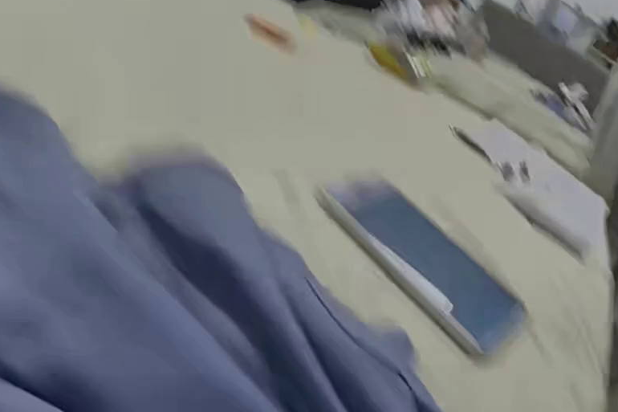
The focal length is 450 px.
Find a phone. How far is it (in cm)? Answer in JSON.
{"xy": [449, 285], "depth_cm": 29.2}
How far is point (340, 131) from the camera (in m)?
0.432
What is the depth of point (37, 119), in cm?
22.9
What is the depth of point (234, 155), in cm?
32.0
